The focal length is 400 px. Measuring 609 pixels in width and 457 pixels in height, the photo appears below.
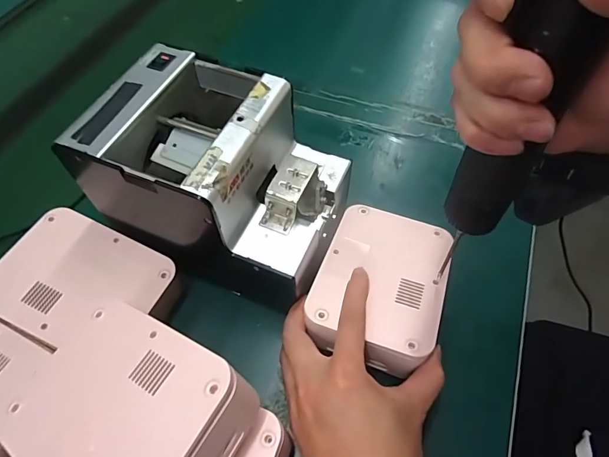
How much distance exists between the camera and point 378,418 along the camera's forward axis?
0.780 ft

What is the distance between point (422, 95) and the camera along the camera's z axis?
0.509 meters

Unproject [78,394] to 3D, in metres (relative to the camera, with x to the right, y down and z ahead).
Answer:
(-0.134, 0.098, 0.241)

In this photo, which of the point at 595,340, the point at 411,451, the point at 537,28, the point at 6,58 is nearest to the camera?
the point at 537,28

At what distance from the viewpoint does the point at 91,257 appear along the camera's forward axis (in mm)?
336

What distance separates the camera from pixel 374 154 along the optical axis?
46.2 centimetres

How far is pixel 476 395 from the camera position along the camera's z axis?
0.308 meters

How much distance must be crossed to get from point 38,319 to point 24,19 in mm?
596

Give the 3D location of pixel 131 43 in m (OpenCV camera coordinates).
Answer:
(-0.259, -0.277, 0.608)

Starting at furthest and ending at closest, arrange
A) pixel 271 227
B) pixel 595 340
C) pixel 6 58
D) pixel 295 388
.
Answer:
pixel 6 58
pixel 595 340
pixel 271 227
pixel 295 388

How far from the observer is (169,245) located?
0.342 m

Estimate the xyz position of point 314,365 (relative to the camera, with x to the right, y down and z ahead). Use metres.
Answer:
(0.007, 0.092, 0.270)

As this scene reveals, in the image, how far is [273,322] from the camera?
14.04 inches

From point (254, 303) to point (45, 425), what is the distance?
17.3 centimetres

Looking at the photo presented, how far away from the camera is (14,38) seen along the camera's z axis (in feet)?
2.174

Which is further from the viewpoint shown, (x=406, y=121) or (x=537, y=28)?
(x=406, y=121)

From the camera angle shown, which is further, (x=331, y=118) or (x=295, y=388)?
(x=331, y=118)

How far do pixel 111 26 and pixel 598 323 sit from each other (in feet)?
4.857

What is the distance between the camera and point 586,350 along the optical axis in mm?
417

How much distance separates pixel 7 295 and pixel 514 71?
365 mm

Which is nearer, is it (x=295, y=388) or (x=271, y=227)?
(x=295, y=388)

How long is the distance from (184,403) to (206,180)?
0.130m

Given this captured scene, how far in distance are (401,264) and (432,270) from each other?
0.081 feet
